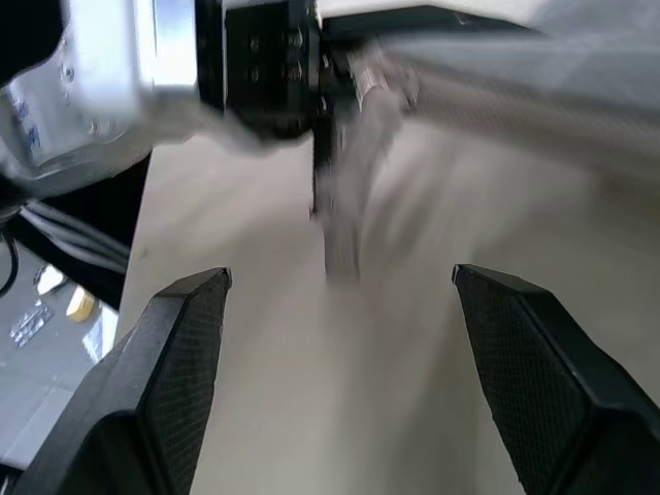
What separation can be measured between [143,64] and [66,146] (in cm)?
9.9

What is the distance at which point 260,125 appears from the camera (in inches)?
5.63

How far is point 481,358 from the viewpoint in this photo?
89 millimetres

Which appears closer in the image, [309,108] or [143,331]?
[143,331]

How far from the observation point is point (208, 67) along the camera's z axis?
0.11 metres

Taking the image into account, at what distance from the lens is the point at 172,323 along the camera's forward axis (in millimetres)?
67

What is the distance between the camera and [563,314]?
0.227 feet

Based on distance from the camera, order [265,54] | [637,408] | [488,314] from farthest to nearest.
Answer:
[265,54] > [488,314] > [637,408]

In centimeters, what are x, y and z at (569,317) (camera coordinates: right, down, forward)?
(4.2, 1.2, 6.8)

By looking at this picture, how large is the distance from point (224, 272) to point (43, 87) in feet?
0.48

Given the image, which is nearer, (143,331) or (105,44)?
(143,331)

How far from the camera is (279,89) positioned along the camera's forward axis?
13.4cm

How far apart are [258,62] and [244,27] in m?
0.01

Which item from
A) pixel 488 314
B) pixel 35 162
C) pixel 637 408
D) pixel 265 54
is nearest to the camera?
pixel 637 408

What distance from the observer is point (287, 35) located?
0.427 feet

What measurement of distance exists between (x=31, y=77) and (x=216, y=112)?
0.372ft

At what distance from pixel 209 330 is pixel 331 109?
9.8cm

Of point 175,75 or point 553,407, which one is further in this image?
point 175,75

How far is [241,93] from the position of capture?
129mm

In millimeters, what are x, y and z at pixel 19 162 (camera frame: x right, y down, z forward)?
(-143, -40, 188)

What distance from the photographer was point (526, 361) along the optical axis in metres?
0.07

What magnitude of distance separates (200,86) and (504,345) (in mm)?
99

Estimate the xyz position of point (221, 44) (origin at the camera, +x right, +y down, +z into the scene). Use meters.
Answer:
(-0.030, -0.059, 0.117)
